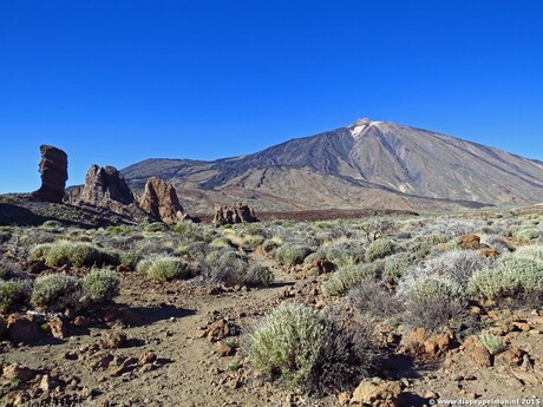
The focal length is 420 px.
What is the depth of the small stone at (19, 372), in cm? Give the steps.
Edge pixels: (2, 371), (32, 372)
Actual span ≈ 30.3 cm
Span in pixels = √((32 − 2)² + (372 − 371)²) = 30 px
Depth = focal length × actual span ÷ span in pixels = 420 × 30.3 ÷ 30 = 424.2 cm
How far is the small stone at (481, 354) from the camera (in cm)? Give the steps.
Edge pixels: (482, 344), (482, 367)
Actual span ≈ 22.7 cm
Span in pixels = 367 − 344 = 23 px
Depth = focal length × actual span ÷ span in pixels = 420 × 22.7 ÷ 23 = 414.5 cm
